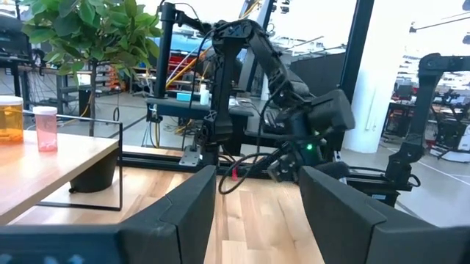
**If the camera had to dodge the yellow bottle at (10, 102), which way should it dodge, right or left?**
right

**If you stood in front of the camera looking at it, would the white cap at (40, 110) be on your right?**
yes

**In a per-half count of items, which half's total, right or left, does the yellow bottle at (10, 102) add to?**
left

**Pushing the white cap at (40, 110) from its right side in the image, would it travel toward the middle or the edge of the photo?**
the edge

